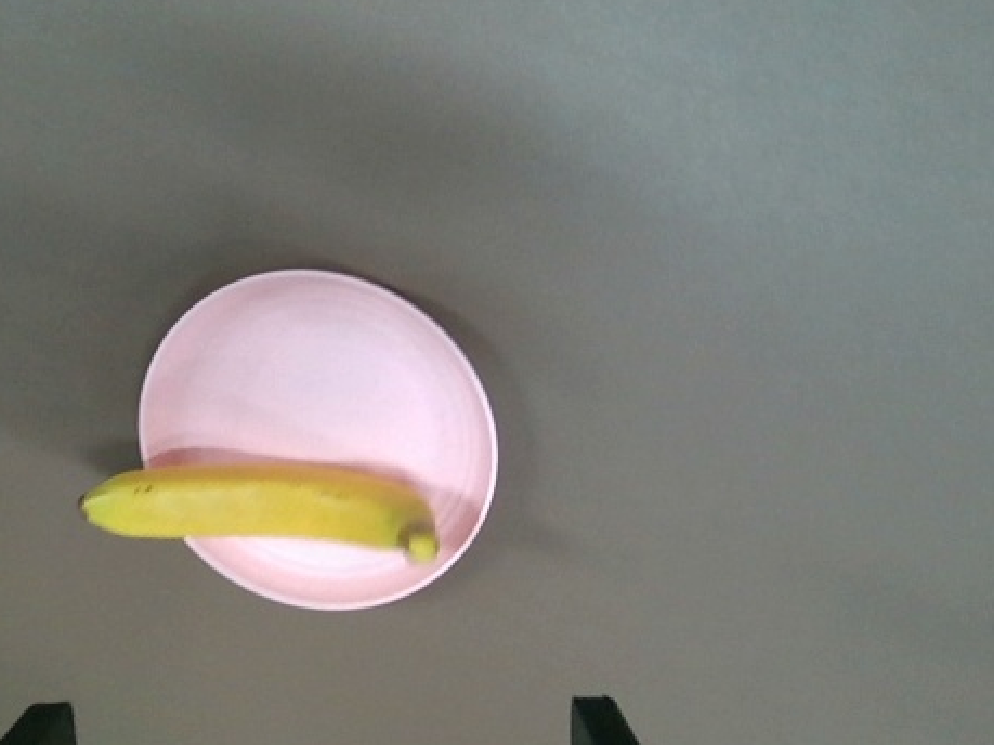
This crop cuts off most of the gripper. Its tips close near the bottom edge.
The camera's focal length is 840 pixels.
please estimate depth for the pink plate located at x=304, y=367
17.6 inches
please estimate depth for the banana
17.2 inches
lateral delta fingertips to the pink plate
1.1 inches to the left
My fingers vs the banana: how far apart, left to right?
1.3 inches to the left
Is moving up or moving down in the wrist cam view what aims the gripper at the pink plate?
up
